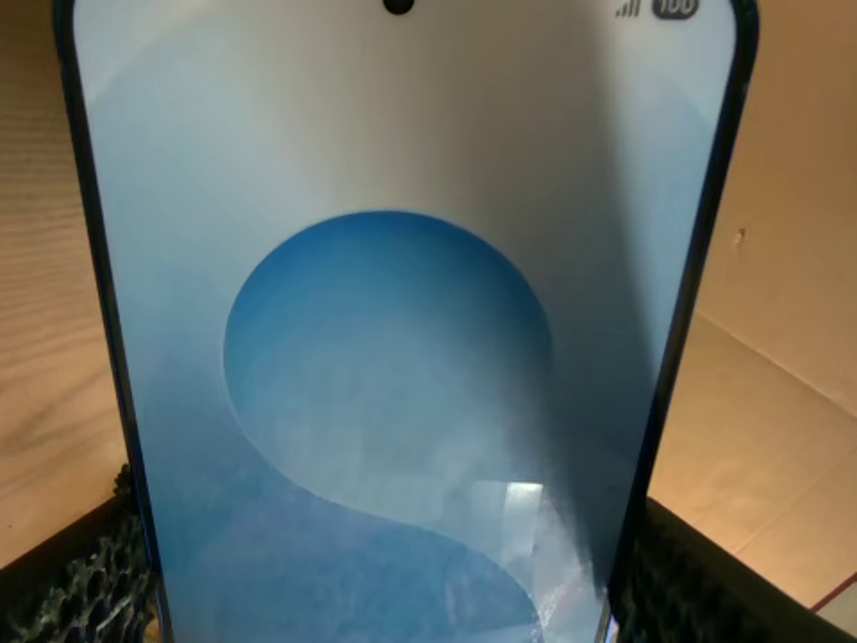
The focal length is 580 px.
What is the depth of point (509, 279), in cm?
7.3
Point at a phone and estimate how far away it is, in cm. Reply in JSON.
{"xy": [404, 179], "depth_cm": 6.9}
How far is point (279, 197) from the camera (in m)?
0.07
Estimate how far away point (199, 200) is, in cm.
7.1
